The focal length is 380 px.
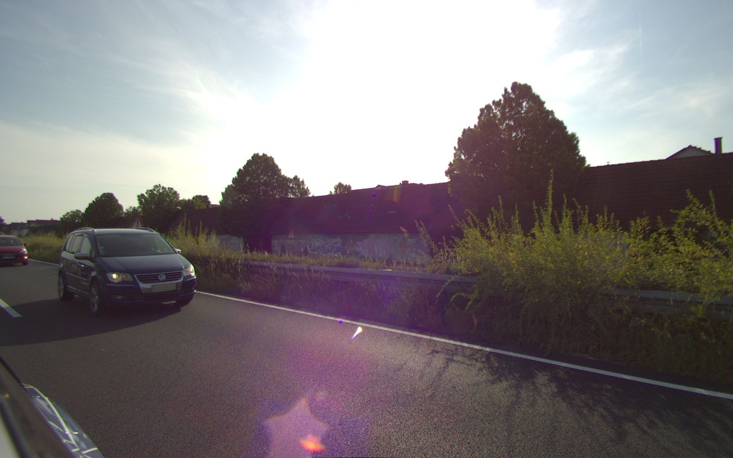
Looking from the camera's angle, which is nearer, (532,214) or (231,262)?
(231,262)

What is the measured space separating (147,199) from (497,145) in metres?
61.4

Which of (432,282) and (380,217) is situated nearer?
(432,282)

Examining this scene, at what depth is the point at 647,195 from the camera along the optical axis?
2127cm

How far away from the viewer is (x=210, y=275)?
11.8m

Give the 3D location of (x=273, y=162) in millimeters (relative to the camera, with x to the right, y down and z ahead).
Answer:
(-10382, -7530, 45395)

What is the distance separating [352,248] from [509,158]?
55.4ft

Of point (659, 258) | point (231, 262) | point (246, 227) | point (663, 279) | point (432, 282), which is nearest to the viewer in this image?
point (659, 258)

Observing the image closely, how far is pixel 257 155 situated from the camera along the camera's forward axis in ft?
146

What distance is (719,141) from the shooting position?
31.2 m

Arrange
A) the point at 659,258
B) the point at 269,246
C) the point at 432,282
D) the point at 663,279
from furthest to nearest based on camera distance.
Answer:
the point at 269,246, the point at 432,282, the point at 663,279, the point at 659,258

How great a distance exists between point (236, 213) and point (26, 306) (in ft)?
113

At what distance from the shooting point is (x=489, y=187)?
22191 mm

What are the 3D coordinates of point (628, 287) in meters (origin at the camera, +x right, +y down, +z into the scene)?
(3.56, 0.78, 5.07)

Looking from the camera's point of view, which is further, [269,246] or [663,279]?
[269,246]

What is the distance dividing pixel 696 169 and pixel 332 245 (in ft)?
86.8

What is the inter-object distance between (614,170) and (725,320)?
903 inches

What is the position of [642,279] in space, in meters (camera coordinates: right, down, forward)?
(3.74, 0.67, 5.05)

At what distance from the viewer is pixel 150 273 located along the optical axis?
8848 millimetres

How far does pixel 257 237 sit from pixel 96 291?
1486 inches

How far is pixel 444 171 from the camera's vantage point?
1049 inches

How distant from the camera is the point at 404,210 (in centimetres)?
3210

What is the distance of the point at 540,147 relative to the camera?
68.5 feet
